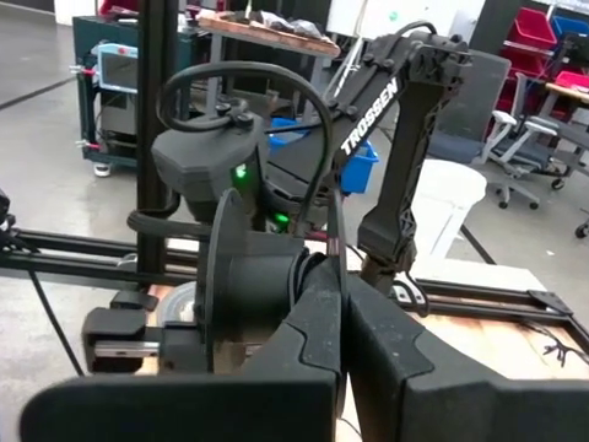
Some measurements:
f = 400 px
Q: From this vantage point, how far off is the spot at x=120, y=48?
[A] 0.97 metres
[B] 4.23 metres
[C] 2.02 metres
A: C
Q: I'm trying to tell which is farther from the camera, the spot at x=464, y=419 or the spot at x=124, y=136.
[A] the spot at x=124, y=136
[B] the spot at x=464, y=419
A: A
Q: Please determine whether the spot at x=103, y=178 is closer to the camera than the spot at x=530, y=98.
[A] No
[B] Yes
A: B
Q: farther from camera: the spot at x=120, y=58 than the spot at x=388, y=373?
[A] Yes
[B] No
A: A
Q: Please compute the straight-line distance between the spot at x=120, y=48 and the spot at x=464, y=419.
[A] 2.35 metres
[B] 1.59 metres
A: A
